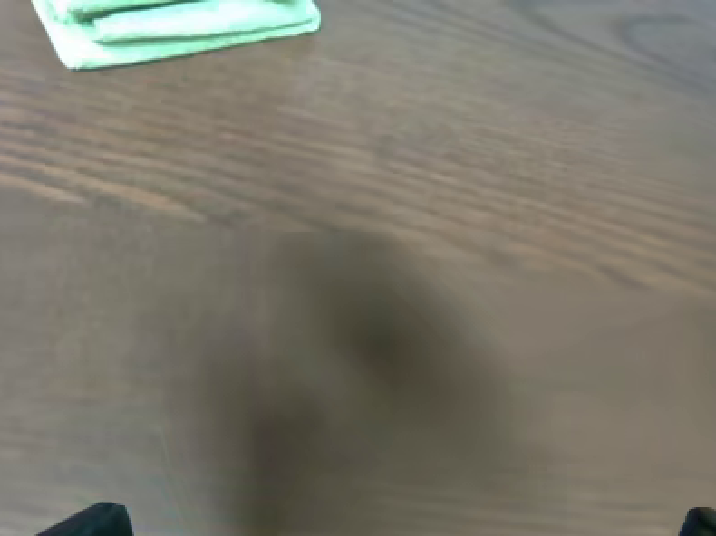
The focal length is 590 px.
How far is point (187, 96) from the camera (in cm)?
34.7
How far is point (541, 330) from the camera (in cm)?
34.4
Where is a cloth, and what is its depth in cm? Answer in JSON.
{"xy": [185, 28], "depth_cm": 34.0}
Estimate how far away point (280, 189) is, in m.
0.337
